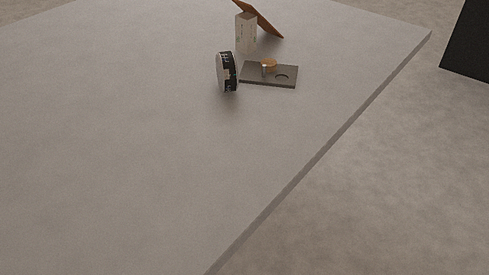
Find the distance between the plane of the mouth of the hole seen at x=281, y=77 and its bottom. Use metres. 0.004
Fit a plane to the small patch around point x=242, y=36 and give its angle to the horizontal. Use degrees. 90
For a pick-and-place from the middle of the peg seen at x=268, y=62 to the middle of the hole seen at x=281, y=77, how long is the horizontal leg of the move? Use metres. 0.049
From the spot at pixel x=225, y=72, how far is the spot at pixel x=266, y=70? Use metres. 0.136
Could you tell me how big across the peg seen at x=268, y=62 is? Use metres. 0.037
